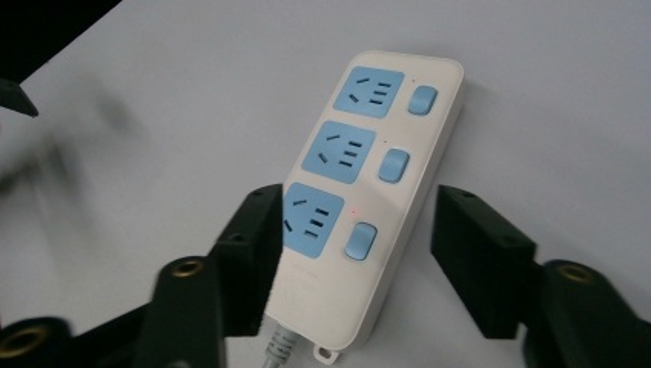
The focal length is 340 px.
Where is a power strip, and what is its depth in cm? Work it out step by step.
Location: (358, 183)
Endpoints: (297, 331), (410, 56)
Size in pixels = √((410 - 297)² + (331 - 56)²) = 297 px
Physical size ≈ 16.2 cm
Distance = focal length × physical size / size in pixels = 340 × 16.2 / 297 = 18.5 cm
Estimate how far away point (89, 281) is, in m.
0.244
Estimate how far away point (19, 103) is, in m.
0.251
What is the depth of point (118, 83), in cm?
35.0
